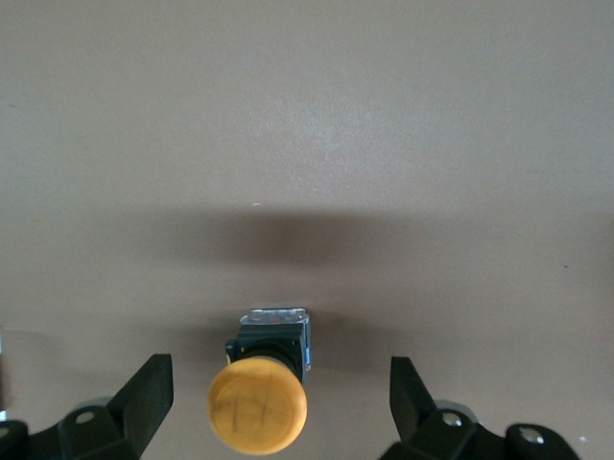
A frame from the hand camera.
How far into the scene is the spot at pixel (373, 220), counting from the camera in cm?
Its depth is about 20.7 cm.
distance camera the spot at pixel (354, 420)
Give it in cm.
Roughly 22.1 cm.
How far away does the spot at pixel (462, 22) sit from the point where this was shot in cm?
Roughly 19.4 cm.
